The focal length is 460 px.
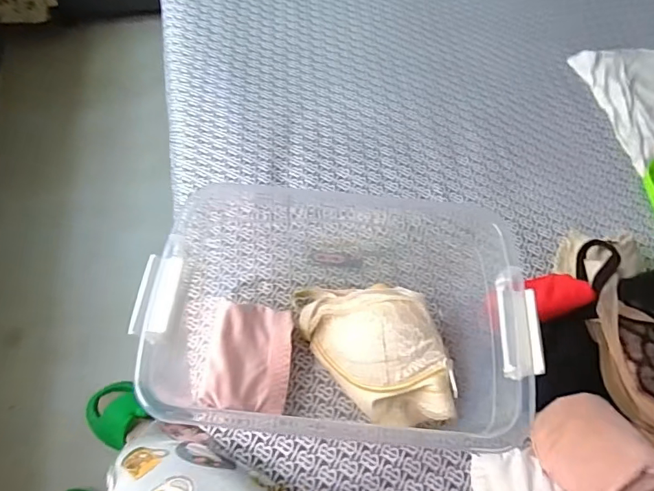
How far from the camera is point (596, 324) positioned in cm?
53.4

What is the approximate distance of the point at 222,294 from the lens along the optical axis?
614 mm

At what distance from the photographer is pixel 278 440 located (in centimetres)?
52.5

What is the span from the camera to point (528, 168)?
74.1 centimetres

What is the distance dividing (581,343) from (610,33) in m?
0.72

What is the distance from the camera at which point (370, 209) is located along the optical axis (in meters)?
0.68

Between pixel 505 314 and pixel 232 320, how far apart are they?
30.4cm

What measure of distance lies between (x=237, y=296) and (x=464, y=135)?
45.4 cm

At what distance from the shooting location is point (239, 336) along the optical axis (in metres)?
0.55

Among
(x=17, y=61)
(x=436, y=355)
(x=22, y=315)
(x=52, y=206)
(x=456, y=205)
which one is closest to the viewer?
(x=436, y=355)

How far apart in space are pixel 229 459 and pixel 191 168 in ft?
1.42

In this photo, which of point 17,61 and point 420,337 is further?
point 17,61

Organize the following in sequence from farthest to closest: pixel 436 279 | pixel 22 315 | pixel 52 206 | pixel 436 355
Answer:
pixel 52 206 → pixel 22 315 → pixel 436 279 → pixel 436 355

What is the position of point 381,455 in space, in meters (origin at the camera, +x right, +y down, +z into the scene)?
(0.061, 0.235, 0.518)

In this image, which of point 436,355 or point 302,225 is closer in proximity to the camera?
point 436,355

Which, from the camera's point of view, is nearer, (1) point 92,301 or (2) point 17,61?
(1) point 92,301

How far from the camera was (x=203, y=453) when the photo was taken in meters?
0.48

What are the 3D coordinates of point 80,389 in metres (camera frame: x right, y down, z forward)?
(-0.571, 0.334, 1.069)

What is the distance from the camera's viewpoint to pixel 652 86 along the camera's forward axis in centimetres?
83.6

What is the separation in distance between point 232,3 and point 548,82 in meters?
0.63

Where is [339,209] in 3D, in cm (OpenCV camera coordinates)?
(1.9, -5.3, 68.1)

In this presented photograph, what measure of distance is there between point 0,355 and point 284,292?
0.78m

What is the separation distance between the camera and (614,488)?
0.43 m
